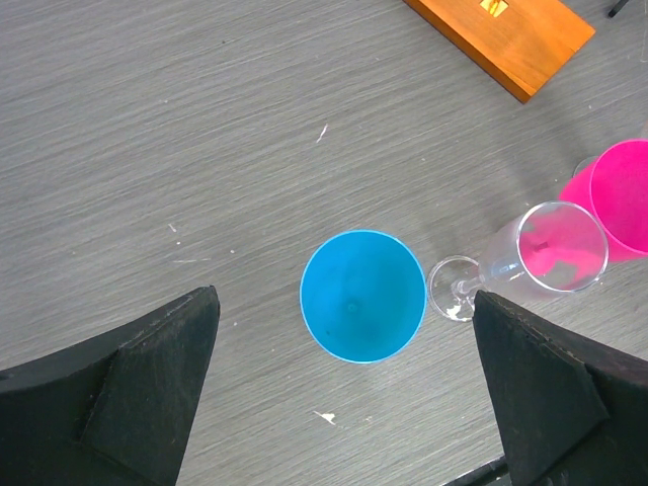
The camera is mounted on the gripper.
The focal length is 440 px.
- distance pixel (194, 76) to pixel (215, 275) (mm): 229
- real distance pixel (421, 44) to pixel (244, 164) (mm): 251
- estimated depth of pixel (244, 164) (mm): 475
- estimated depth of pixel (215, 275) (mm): 450
